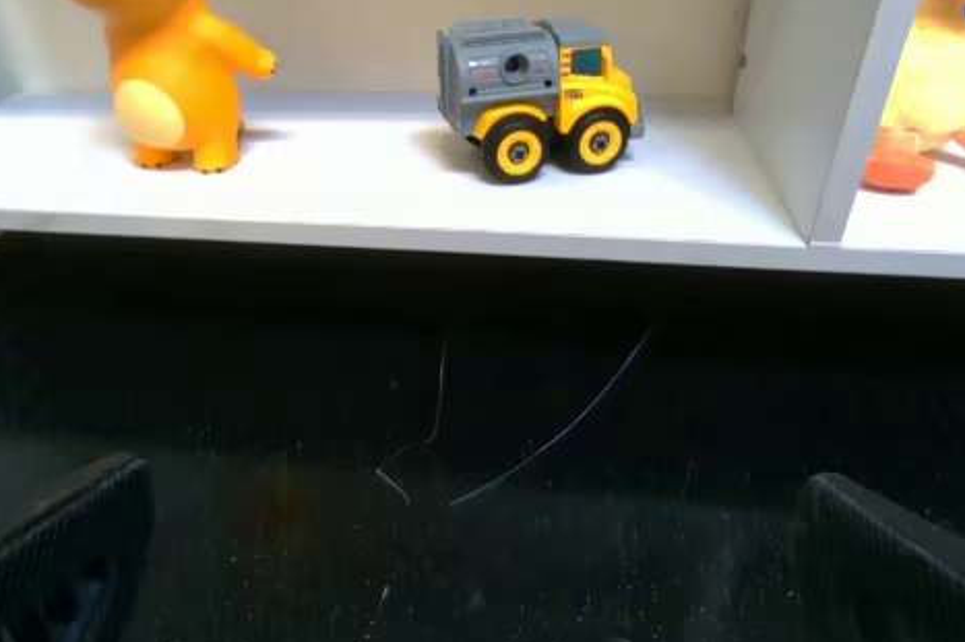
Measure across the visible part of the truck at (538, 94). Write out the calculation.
Real span ≈ 6.5 cm
Endpoints: (531, 22), (546, 159)
Span in the image = √((546 - 531)² + (159 - 22)²) = 138 px
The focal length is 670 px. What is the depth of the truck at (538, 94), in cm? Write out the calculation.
Distance from the camera = focal length × real span / span in the image = 670 × 6.5 / 138 = 31.6 cm
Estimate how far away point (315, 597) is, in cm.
25.1
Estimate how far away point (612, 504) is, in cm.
28.0
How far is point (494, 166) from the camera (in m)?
0.329
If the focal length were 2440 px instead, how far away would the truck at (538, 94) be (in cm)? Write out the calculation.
Distance from the camera = focal length × real span / span in the image = 2440 × 6.5 / 138 = 114.9 cm
